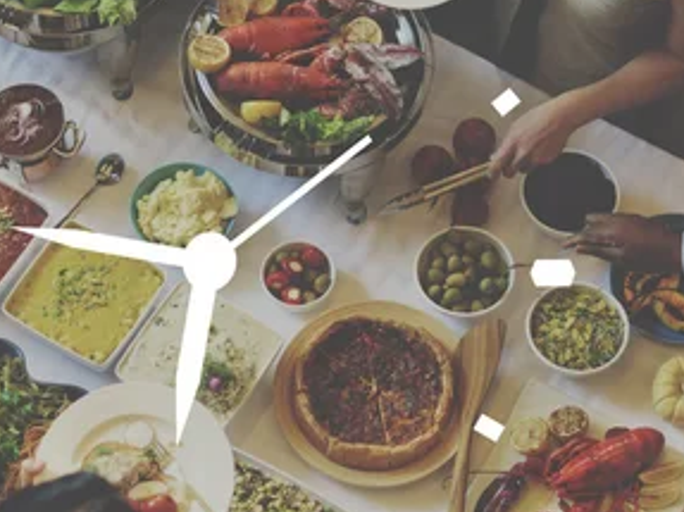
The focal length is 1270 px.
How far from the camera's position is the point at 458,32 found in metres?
4.02

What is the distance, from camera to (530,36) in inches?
133

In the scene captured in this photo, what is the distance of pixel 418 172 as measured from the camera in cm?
299

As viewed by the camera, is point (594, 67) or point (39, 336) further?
point (594, 67)

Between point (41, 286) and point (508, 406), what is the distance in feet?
3.44

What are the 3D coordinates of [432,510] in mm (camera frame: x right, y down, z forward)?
(184, 524, 2655)

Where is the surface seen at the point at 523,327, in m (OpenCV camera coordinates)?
(0.39, 0.16, 2.85)

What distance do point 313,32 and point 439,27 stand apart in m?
1.20

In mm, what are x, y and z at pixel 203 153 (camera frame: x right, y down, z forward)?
(-330, -245, 3027)

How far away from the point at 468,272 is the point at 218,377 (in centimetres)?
60

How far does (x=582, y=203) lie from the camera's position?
9.72ft

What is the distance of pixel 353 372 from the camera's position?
2710 millimetres

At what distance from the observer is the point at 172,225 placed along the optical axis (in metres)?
2.84

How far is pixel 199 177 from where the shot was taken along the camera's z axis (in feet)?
9.44

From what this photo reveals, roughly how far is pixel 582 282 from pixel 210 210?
839mm

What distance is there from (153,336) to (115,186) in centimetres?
43

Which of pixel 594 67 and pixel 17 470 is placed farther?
pixel 594 67

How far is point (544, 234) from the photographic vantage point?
116 inches

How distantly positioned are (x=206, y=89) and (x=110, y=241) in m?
0.41

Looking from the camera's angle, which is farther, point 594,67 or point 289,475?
point 594,67

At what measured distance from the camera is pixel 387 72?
2853 millimetres
